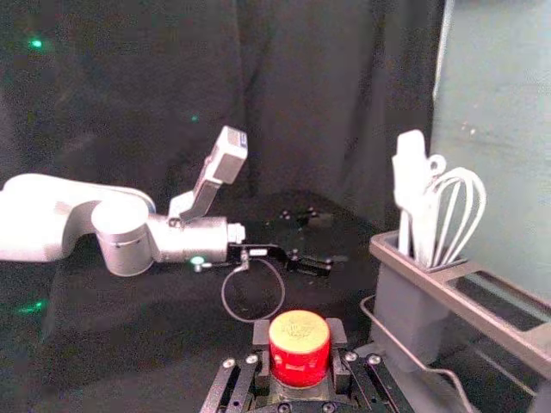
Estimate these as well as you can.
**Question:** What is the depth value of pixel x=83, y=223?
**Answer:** 40.8 centimetres

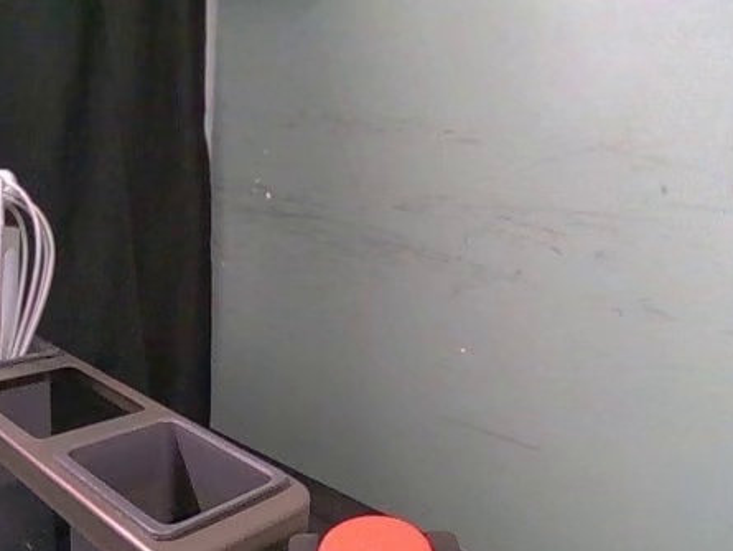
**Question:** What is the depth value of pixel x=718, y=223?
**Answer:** 60.5 centimetres

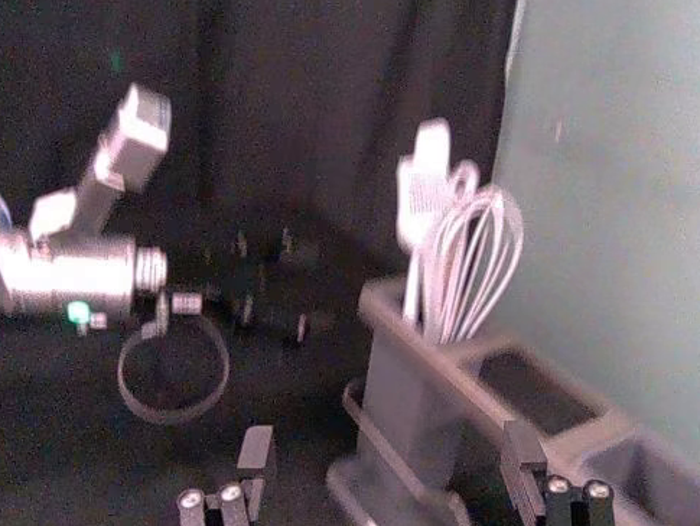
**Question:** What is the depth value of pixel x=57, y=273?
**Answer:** 37.9 centimetres

